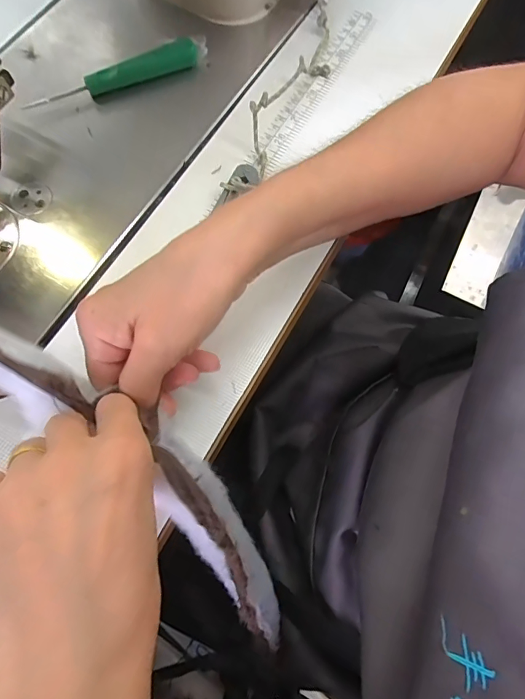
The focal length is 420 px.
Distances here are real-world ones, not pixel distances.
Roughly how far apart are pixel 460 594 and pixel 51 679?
0.497 ft

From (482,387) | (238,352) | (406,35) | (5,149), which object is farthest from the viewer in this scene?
(406,35)

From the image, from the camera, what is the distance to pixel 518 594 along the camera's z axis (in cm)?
15.9

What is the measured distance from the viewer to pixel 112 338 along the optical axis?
0.650 feet

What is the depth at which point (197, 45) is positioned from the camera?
33.0 cm

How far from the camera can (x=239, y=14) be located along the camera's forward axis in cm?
35.2

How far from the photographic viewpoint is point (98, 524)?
147mm

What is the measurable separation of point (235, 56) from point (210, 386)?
278 mm

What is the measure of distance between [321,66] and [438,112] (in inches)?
6.17

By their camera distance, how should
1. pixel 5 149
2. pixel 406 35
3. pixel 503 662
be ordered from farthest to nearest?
pixel 406 35
pixel 5 149
pixel 503 662

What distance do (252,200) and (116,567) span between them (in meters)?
0.161

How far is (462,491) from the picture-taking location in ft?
0.613

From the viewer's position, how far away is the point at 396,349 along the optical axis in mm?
415

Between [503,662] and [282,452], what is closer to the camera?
[503,662]

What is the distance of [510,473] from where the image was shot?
176mm

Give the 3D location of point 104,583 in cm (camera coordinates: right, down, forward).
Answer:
(-5.2, 7.7, 13.8)

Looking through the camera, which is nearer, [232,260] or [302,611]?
[232,260]

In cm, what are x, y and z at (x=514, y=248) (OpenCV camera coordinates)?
(36.0, -14.4, 60.3)

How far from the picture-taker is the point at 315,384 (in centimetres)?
42.2

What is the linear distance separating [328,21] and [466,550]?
40.4 cm

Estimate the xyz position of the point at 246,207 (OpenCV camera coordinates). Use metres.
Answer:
(-0.007, -0.066, 0.197)

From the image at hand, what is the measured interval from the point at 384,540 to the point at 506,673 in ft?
0.323

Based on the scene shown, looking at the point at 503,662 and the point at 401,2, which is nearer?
the point at 503,662
